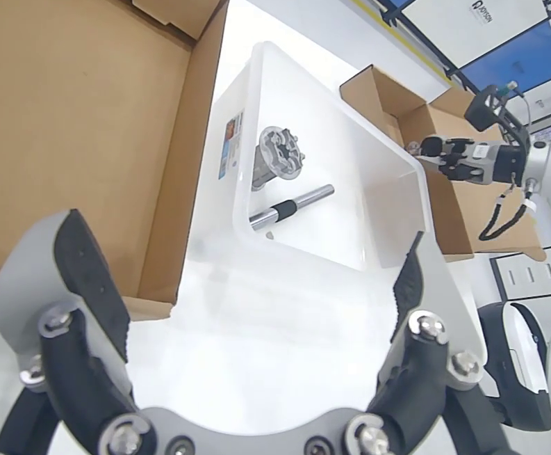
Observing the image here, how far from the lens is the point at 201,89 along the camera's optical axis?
0.297m

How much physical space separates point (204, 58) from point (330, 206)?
0.847ft

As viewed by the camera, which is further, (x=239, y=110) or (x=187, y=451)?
(x=239, y=110)

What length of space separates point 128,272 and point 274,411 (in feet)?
0.641

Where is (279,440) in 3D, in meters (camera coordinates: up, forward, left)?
(-0.040, 0.063, -0.001)

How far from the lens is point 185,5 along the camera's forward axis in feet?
1.069

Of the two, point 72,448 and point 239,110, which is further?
point 239,110

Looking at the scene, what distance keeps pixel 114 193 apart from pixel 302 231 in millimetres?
237

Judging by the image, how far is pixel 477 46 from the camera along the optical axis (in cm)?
334.6

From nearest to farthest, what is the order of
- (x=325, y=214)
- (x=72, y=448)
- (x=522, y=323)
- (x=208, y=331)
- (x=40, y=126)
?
(x=72, y=448)
(x=40, y=126)
(x=208, y=331)
(x=325, y=214)
(x=522, y=323)

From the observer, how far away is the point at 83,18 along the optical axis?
29.1cm

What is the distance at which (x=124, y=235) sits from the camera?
26.4 cm

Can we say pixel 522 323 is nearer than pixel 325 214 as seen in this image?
No

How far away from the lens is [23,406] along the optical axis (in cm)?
7.1

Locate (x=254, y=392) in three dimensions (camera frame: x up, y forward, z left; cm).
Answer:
(-15.6, 31.3, 1.9)

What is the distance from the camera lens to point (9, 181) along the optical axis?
0.215 m

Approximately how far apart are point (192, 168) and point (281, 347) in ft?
0.690

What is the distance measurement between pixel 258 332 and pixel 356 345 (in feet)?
0.534

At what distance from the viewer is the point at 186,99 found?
1.065 feet

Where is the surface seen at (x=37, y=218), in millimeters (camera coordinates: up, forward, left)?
(7, 222, 174)

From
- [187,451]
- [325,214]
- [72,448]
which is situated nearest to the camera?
[187,451]

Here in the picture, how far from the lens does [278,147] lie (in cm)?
34.2

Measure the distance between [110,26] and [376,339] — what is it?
19.59 inches
